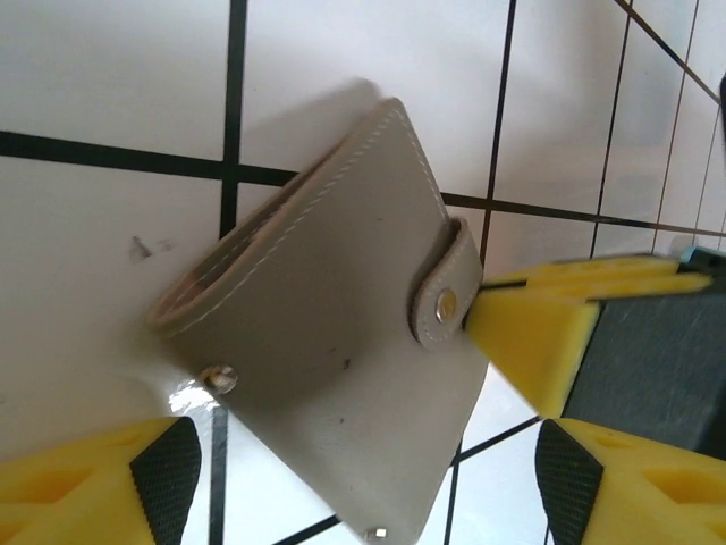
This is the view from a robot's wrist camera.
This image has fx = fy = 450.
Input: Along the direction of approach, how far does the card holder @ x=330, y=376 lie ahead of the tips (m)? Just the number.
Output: 0.013
